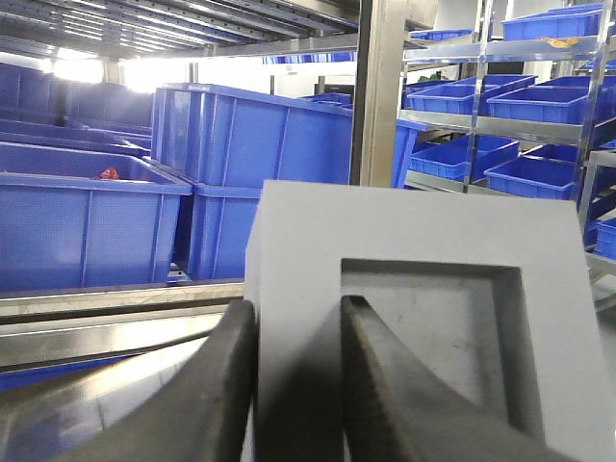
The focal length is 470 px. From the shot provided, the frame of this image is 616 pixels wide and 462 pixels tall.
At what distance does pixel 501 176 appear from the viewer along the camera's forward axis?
269.4 cm

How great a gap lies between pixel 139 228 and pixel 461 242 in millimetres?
659

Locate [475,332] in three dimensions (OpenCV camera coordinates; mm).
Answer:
(47, 32, 126)

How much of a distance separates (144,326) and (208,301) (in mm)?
107

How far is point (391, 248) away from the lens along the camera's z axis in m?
0.115

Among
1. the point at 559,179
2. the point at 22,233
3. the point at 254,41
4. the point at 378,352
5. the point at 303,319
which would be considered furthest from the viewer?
the point at 559,179

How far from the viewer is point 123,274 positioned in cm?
72.1

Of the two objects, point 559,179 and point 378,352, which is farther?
point 559,179

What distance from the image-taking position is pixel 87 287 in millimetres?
696

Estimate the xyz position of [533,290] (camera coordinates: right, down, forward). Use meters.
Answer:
(0.057, 0.019, 0.115)

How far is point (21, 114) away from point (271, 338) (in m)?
1.493

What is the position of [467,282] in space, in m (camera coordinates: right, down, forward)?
(0.048, 0.021, 0.136)

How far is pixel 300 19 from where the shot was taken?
1019 millimetres

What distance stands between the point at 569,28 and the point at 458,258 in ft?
9.015

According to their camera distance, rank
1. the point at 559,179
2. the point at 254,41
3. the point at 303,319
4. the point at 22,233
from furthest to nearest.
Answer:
1. the point at 559,179
2. the point at 254,41
3. the point at 22,233
4. the point at 303,319

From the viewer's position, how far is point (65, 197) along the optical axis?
0.647 metres

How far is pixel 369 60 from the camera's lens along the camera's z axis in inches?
30.94

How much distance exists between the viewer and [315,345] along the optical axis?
0.108 m

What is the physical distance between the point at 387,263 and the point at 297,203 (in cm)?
2.6

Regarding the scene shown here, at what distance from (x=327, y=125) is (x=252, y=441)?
77.9 cm

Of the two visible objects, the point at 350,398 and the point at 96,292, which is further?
the point at 96,292

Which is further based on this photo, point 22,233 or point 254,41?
point 254,41

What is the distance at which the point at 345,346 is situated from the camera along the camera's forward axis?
0.105 meters
